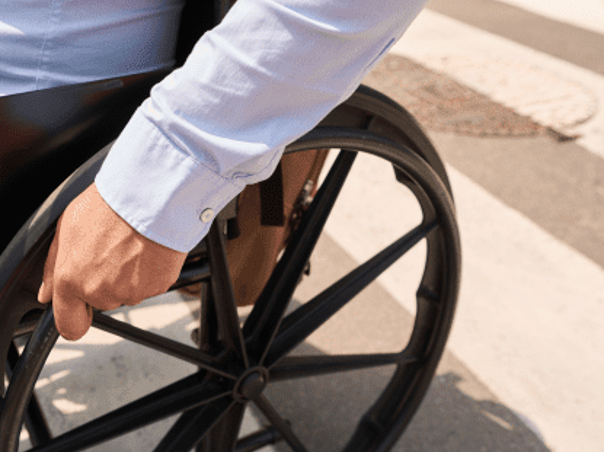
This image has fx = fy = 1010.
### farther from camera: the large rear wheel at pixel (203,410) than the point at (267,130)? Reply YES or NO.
YES

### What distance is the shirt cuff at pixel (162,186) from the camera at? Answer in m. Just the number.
0.765

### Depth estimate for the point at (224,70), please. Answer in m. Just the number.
0.743

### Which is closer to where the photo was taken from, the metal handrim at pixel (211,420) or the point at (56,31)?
point at (56,31)

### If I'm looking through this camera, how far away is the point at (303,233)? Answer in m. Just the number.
1.082

